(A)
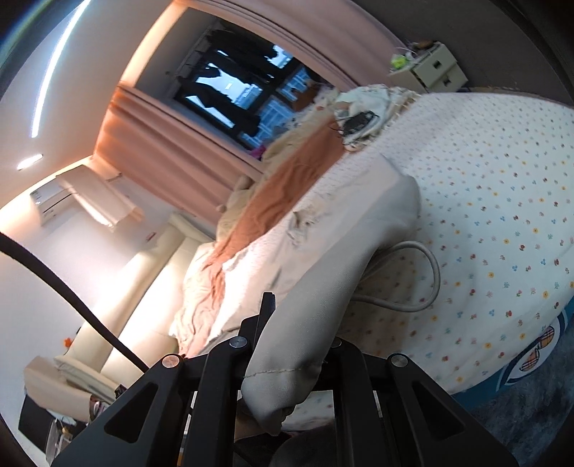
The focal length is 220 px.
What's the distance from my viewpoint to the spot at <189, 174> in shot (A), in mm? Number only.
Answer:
1808
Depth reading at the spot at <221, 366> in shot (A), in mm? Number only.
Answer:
68
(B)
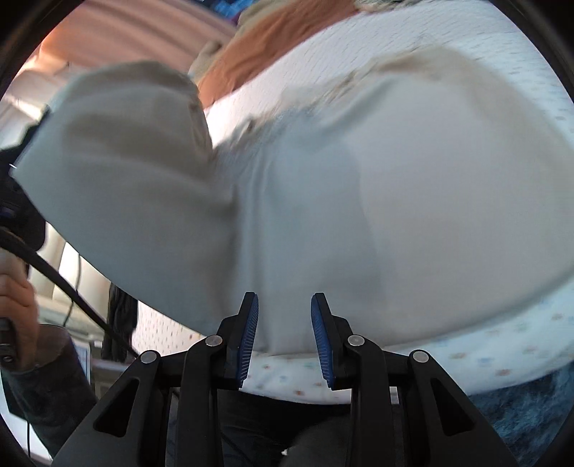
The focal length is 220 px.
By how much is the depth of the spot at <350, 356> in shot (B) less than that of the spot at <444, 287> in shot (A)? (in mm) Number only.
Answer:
151
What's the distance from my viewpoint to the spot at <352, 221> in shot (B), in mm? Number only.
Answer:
157
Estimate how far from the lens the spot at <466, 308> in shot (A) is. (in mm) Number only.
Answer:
183
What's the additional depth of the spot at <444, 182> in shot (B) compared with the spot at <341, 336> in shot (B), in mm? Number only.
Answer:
45
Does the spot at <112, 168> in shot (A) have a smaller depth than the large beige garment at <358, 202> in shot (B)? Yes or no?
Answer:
no
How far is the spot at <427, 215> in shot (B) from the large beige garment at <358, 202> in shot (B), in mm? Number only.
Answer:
52
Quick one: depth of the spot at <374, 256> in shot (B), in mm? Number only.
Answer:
142
